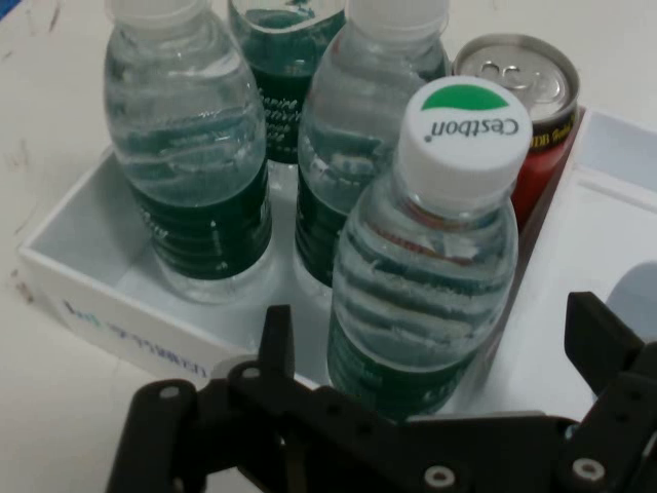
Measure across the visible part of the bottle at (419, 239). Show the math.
Actual size ≈ 5.6 cm
Endpoints: (355, 207), (510, 285)
Size in the image = √((510 − 355)² + (285 − 207)²) = 174 px
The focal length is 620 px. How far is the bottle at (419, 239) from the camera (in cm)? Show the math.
Distance from the camera = focal length × actual size ÷ size in the image = 620 × 5.6 ÷ 174 = 20.0 cm
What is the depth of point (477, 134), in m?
0.161
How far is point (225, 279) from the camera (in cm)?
31.0
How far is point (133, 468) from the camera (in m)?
0.104
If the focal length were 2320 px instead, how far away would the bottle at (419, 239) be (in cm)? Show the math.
Distance from the camera = focal length × actual size ÷ size in the image = 2320 × 5.6 ÷ 174 = 74.7 cm
